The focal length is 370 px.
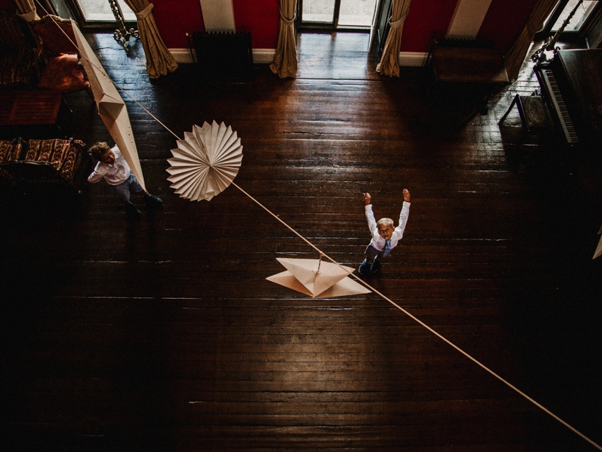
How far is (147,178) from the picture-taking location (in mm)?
5322

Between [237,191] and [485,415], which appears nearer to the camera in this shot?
[485,415]

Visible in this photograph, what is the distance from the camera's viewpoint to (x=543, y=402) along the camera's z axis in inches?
164

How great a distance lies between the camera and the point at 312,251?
4.89 metres

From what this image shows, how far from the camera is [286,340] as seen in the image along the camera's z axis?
14.5ft

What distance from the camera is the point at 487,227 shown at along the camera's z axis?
5128 millimetres

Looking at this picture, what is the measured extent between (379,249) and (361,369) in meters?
1.43

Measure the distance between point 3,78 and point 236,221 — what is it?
3.96 metres

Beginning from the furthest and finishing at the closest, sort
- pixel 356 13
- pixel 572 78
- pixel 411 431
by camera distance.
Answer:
pixel 356 13, pixel 572 78, pixel 411 431

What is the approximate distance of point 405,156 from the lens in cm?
562

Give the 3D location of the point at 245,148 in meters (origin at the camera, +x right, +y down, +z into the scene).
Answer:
(-0.83, -1.17, 5.60)

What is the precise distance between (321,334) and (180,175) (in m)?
2.71

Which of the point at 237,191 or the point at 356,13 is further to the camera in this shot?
the point at 356,13

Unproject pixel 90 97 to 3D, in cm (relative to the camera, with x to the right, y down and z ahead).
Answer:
(-331, -202, 584)

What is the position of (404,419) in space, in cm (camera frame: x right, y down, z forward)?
(114, 213, 409)

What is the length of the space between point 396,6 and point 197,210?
166 inches

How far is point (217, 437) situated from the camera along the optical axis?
13.0 feet

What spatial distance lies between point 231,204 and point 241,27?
2.94 meters

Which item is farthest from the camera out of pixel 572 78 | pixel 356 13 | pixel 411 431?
pixel 356 13

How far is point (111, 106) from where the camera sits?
2.76 metres

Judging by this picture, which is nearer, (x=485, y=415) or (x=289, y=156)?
(x=485, y=415)

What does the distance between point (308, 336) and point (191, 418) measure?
1550mm

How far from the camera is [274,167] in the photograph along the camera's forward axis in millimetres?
5476
